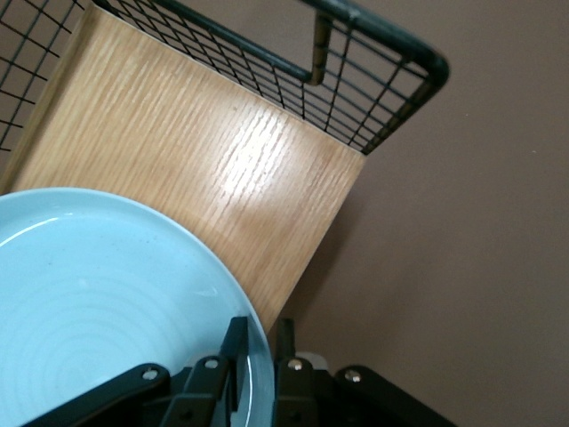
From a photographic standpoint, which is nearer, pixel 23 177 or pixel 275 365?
pixel 275 365

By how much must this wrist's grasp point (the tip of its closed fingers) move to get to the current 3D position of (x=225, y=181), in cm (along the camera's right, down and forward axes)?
(-1.8, -7.5, 0.0)

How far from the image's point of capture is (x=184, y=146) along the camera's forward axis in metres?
0.17

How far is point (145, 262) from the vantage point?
0.16m

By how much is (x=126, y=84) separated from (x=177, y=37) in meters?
0.03

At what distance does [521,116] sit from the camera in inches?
12.19

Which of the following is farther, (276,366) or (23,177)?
(23,177)

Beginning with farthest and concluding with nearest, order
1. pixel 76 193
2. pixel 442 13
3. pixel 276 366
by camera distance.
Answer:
pixel 442 13, pixel 76 193, pixel 276 366

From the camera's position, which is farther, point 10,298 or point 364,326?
point 364,326

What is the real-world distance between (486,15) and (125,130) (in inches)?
12.89

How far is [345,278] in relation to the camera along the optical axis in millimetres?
323

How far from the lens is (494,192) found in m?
0.31

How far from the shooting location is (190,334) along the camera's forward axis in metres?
0.16

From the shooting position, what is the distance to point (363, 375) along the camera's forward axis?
0.355ft

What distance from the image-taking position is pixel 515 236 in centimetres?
31.3

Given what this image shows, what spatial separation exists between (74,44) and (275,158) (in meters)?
0.11

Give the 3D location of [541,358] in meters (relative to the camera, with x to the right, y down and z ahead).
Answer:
(0.235, 0.133, 0.314)

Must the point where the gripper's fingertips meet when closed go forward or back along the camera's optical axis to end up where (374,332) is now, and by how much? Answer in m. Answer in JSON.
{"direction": "forward", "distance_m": 0.159}

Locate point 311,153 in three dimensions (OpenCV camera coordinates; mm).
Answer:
(12, -29, 161)

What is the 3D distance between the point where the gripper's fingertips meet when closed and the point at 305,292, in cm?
16.5

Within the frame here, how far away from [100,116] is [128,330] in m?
0.10

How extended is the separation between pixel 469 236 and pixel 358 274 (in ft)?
0.35

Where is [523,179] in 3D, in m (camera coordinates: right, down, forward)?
(0.216, -0.033, 0.311)

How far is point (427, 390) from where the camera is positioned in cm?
32.1

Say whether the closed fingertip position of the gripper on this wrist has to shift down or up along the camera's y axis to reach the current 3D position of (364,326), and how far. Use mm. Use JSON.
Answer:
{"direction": "down", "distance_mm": 46}

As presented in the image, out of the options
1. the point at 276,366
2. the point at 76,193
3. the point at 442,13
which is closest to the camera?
the point at 276,366

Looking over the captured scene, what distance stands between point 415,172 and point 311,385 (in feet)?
0.83
